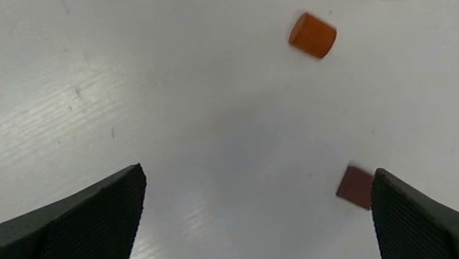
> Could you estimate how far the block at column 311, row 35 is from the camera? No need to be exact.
Approximately 331 millimeters
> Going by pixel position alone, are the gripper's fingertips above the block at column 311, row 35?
No
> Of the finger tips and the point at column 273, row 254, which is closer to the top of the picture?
The finger tips
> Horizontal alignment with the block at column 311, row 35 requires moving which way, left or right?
Right
